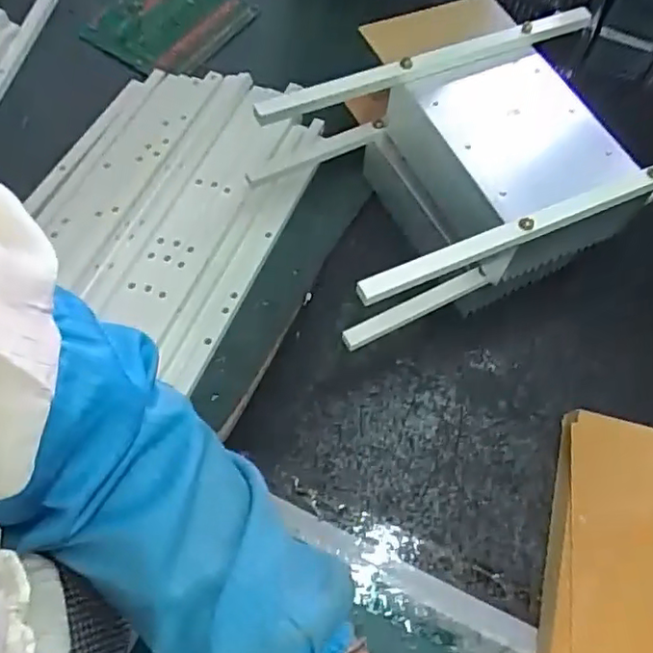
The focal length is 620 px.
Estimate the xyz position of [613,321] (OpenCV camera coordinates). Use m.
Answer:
(0.245, -0.005, 0.520)

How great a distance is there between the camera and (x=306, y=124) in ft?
1.988

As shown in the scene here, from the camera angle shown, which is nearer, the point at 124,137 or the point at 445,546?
the point at 445,546

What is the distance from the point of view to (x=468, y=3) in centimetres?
53.8

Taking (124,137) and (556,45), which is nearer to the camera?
(124,137)

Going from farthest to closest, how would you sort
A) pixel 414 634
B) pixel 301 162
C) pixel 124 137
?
pixel 124 137 → pixel 301 162 → pixel 414 634

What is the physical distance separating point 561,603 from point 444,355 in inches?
7.95

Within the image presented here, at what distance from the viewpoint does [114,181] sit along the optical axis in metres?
0.554

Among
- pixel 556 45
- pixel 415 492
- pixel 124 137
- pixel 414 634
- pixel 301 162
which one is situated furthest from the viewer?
pixel 556 45

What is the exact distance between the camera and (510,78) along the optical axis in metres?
0.497

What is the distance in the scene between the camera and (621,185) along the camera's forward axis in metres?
0.423

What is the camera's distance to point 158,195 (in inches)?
21.18

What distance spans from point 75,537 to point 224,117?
0.419 metres

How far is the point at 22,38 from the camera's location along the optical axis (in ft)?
2.175

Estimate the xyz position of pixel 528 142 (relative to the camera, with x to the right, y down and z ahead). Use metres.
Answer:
(0.154, -0.141, 0.471)

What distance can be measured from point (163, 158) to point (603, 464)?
44.6 centimetres

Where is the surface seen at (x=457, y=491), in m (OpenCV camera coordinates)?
(0.099, 0.126, 0.462)

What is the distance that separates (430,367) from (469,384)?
0.035m

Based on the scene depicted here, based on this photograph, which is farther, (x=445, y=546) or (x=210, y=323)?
(x=210, y=323)

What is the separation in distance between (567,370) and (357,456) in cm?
19.0

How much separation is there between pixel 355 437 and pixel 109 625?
20.9cm

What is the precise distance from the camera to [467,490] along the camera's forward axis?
1.520 ft

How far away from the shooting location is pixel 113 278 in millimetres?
496
